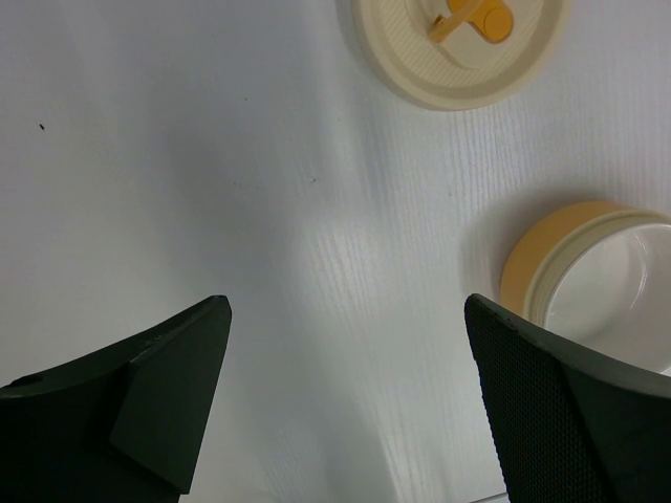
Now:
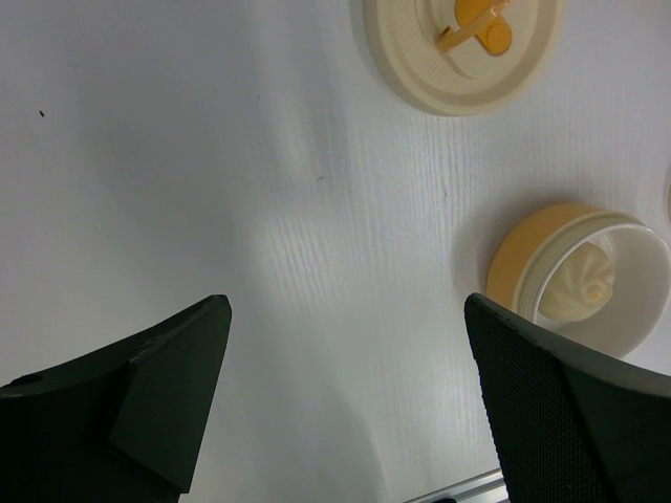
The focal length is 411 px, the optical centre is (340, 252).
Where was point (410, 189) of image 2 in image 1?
[410, 189]
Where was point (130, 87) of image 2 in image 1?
[123, 97]
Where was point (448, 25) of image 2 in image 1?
[439, 14]
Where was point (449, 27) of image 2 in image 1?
[441, 16]
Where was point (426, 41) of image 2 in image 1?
[417, 32]
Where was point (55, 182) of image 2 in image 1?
[59, 191]
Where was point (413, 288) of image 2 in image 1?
[419, 294]
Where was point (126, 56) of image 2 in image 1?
[118, 67]
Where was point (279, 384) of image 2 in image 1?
[282, 389]
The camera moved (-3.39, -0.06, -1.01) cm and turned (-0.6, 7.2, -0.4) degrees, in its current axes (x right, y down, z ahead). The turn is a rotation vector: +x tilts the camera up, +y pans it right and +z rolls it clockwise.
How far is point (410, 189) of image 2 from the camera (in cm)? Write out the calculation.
Match in image 1: (410, 189)
Lens distortion: small
Corrected for the turn = (410, 189) rotated by (0.6, -7.2, 0.4) degrees = (358, 186)
Shift in x = 358 - 410 = -52 px
Pixels from centre = 358 - 340 = 18 px
Depth = (focal length * move right - pixels from centre * move ahead) / shift = (411 * (-3.39) - 18 * (-1.01)) / (-52) = (-1393.29 - (-18.18)) / (-52) = -1375.11 / (-52) = 26.4 cm
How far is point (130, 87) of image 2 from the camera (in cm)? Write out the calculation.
Match in image 1: (123, 97)
Lens distortion: small
Corrected for the turn = (123, 97) rotated by (0.6, -7.2, 0.4) degrees = (52, 78)
Shift in x = 52 - 130 = -78 px
Pixels from centre = 52 - 340 = -288 px
Depth = (focal length * move right - pixels from centre * move ahead) / shift = (411 * (-3.39) - (-288) * (-1.01)) / (-78) = (-1393.29 - 290.88) / (-78) = -1684.17 / (-78) = 21.6 cm
